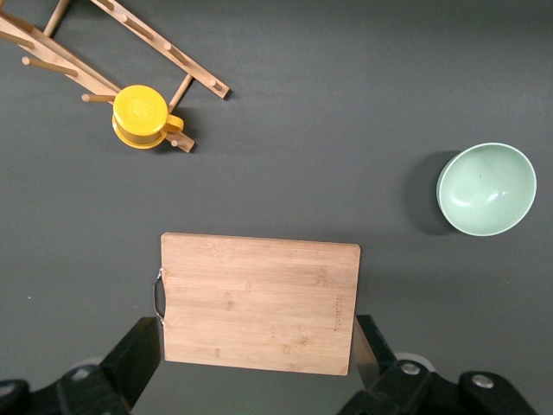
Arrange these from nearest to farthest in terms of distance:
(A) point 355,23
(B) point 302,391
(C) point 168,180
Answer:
(A) point 355,23 < (C) point 168,180 < (B) point 302,391

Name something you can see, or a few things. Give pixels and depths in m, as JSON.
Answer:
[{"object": "board", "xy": [259, 303], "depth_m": 0.571}]

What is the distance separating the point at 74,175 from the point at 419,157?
22.34 inches

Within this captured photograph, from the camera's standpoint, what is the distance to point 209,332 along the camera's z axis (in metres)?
0.588

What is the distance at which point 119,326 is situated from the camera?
609mm

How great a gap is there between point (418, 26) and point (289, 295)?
46.1 cm

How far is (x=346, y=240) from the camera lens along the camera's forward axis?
0.555m

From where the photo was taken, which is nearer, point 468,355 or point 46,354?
point 468,355

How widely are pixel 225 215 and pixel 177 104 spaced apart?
0.194 metres

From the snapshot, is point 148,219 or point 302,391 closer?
point 148,219

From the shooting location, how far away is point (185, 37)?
1.676ft

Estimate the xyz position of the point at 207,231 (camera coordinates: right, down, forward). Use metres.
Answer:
(-0.120, 0.034, 0.566)

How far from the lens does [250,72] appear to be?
0.515 meters

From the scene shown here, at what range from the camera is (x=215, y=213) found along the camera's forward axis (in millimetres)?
560

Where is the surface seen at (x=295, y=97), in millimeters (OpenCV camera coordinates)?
(25, -176, 518)

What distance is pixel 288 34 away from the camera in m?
0.501

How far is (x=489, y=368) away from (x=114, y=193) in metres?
0.717

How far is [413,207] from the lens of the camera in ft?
1.768
